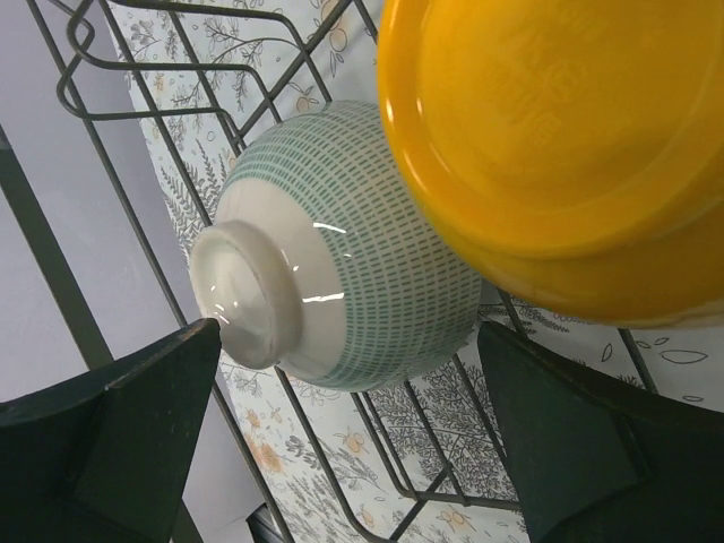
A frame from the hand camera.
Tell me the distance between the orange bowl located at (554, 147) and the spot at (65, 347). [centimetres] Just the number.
39.0
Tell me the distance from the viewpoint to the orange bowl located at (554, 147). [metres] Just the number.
0.059
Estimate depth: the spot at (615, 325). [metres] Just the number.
0.080
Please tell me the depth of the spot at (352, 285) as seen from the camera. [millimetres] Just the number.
123
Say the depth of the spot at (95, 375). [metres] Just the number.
0.094
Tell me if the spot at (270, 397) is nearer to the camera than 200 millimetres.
No
